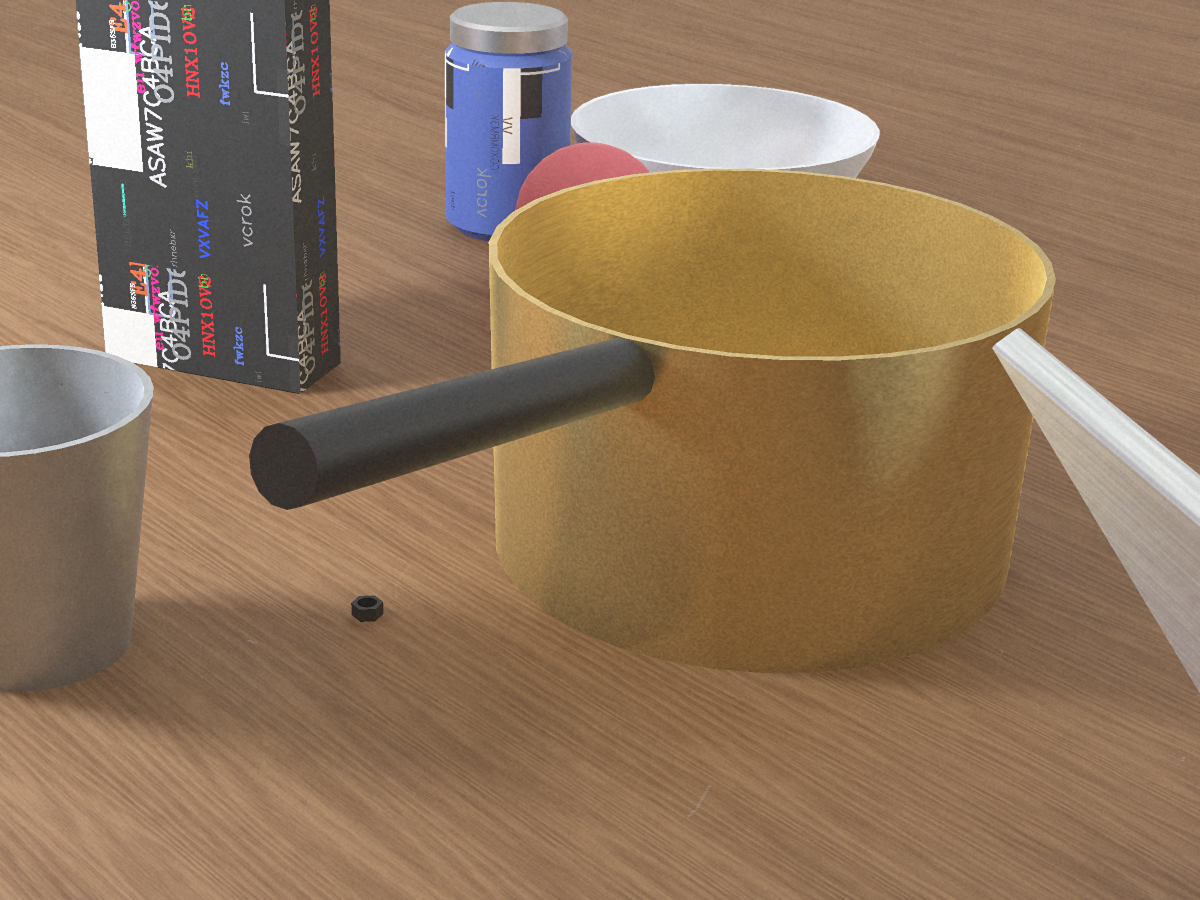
How much farther from the viewer is the jar at (502, 106) than the pot at (727, 448)?
A: 73.5 cm
B: 38.4 cm
C: 20.1 cm
B: 38.4 cm

Under 40 cm from the camera, the nut at (367, 608)?
A: Yes
B: No
B: No

Between the pot at (727, 448) and the surface at (903, 277), what's the distance?
A: 18.9 cm
B: 31.8 cm
C: 11.2 cm
A: 18.9 cm

